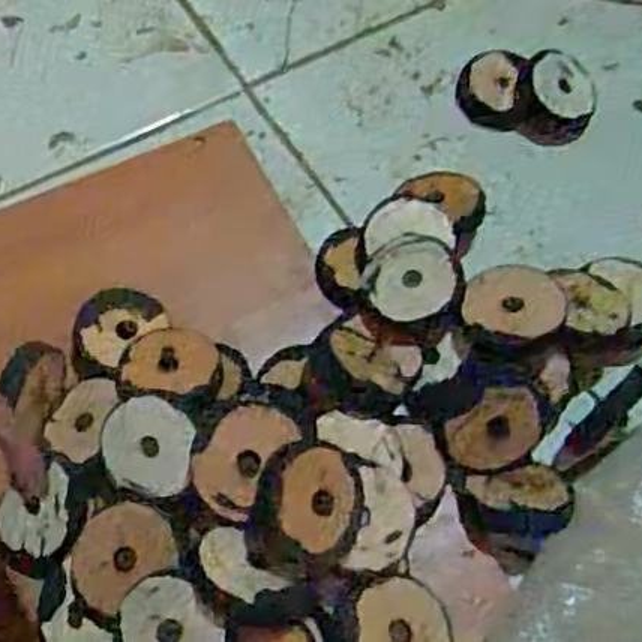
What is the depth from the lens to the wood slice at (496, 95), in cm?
55.8
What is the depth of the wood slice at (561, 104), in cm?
54.4
